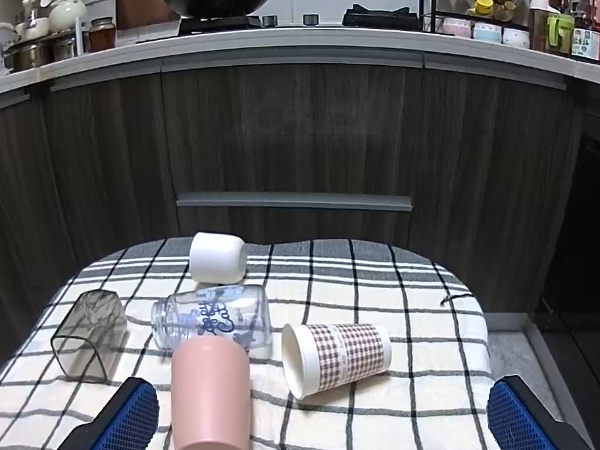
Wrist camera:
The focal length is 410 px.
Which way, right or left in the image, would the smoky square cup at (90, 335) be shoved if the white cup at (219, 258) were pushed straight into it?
Left.

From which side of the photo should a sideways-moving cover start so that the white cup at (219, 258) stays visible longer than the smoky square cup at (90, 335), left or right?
Left.

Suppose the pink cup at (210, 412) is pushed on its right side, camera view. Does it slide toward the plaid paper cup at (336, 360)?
No.

